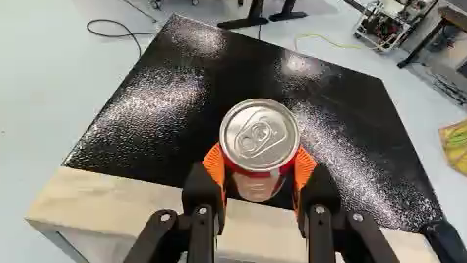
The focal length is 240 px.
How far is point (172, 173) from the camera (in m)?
0.250
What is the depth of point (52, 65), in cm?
123.3
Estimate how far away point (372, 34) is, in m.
2.685
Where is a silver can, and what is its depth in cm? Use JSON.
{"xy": [258, 129], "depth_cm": 17.9}
